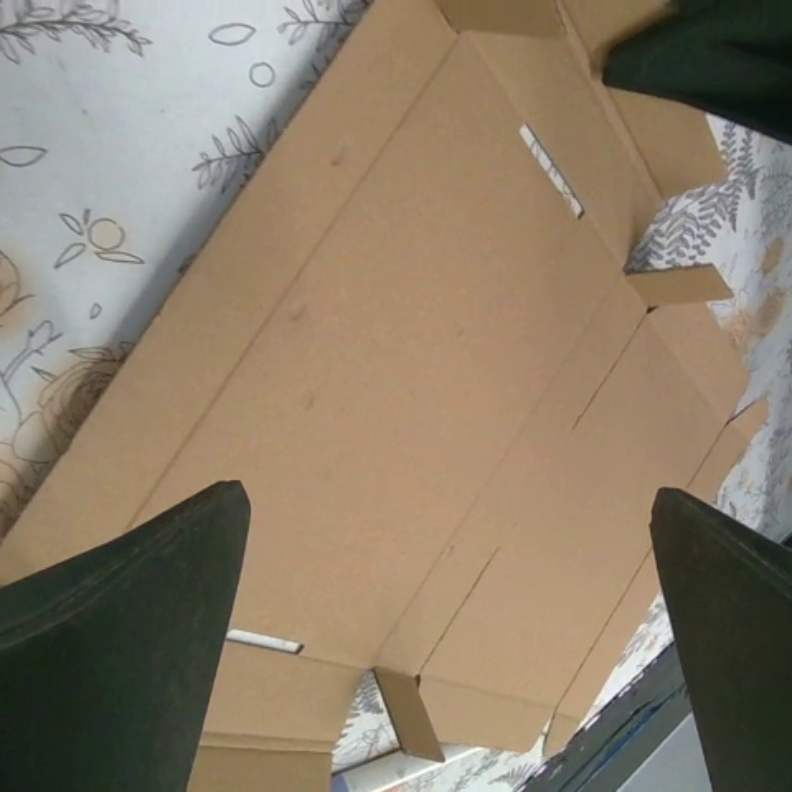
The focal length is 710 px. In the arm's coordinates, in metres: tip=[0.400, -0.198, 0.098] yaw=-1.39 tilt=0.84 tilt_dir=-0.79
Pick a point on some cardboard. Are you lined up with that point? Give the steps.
Cardboard: at (408, 362)
Going straight down, the gripper lands at: (253, 373)
Offset right in the image ≈ 0.056 m
Offset up in the image ≈ -0.011 m
Image right, in the arm's axes = (cos(yaw), sin(yaw)) = (cos(-1.39), sin(-1.39)) = (0.180, -0.984)
Image up, in the arm's axes = (-sin(yaw), cos(yaw)) = (0.984, 0.180)
Move = offset right * image right + offset up * image up = 0.056 * (0.180, -0.984) + (-0.011) * (0.984, 0.180) = (-0.001, -0.057) m
Target = tip + move = (0.400, -0.198) + (-0.001, -0.057) = (0.399, -0.255) m
Distance to move = sqrt((-0.001)^2 + (-0.057)^2) = 0.057 m
Lined up (within 0.02 m)? 0.057 >= 0.02, so no
